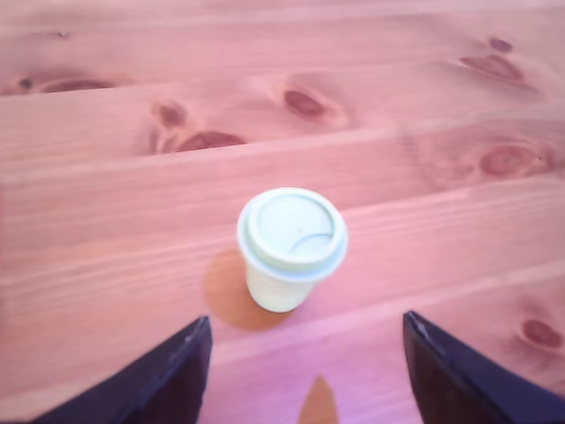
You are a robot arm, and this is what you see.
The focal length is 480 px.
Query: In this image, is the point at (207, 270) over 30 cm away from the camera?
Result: No.
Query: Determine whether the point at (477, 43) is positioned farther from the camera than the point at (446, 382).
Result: Yes.
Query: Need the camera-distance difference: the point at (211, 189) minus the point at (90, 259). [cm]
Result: About 2.8 cm.
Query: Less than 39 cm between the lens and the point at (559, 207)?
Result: Yes.
